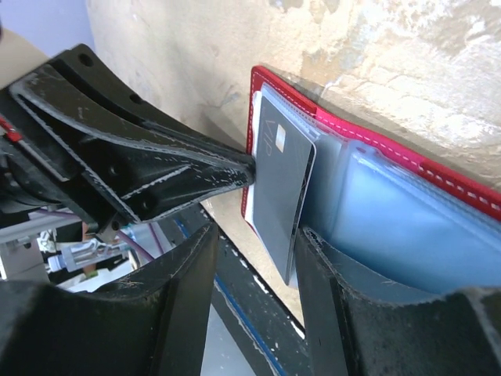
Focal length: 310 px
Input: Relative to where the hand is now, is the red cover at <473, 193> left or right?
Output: To grasp the red cover at <473, 193>, the jaws have to slide right.
